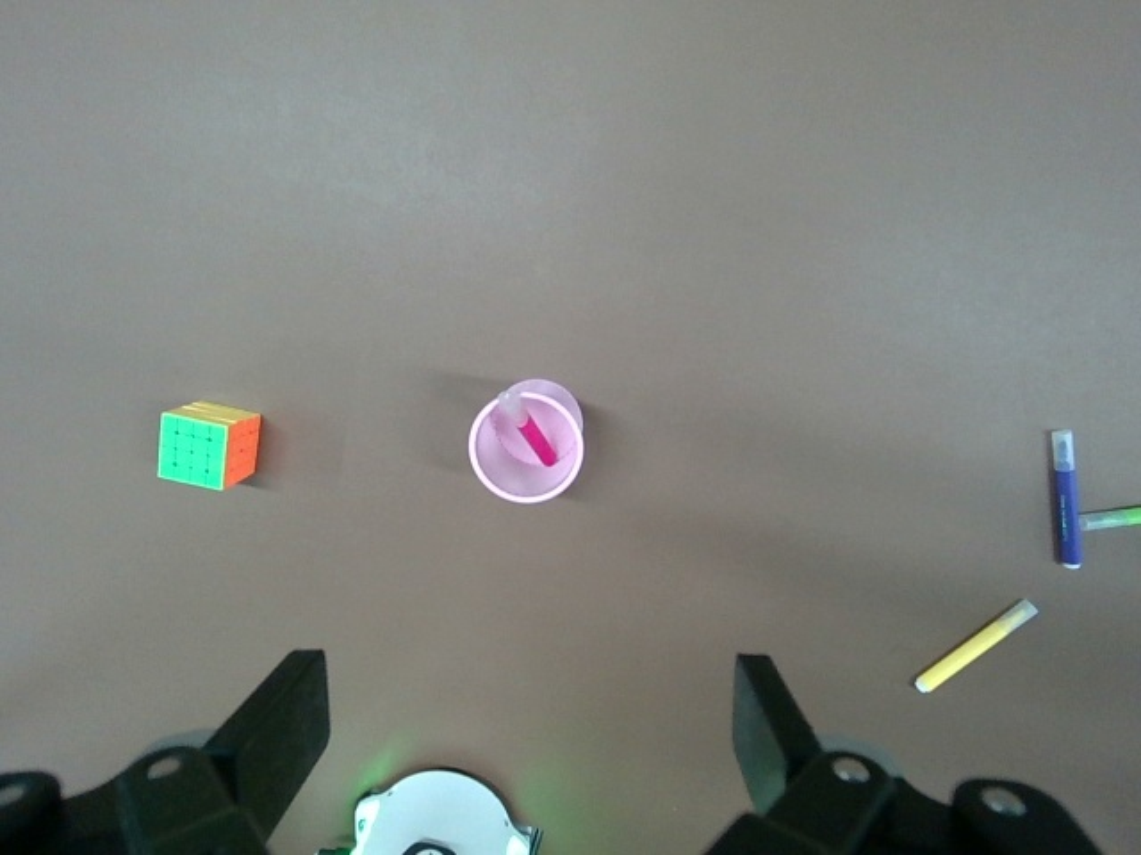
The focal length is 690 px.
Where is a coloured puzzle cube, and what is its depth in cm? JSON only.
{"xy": [207, 440], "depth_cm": 59.1}
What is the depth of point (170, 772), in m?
0.103
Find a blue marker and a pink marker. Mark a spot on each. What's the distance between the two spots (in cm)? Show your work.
Blue marker: at (1059, 437), depth ≈ 60.8 cm
Pink marker: at (512, 408), depth ≈ 59.2 cm
Gap across the image ≈ 48.5 cm
Depth gap = 60.8 − 59.2 = 1.6 cm
Total distance = √(gap across the image² + depth gap²) = √(48.5² + 1.6²) = 48.5 cm
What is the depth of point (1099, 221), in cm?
57.2
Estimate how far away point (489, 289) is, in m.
0.612
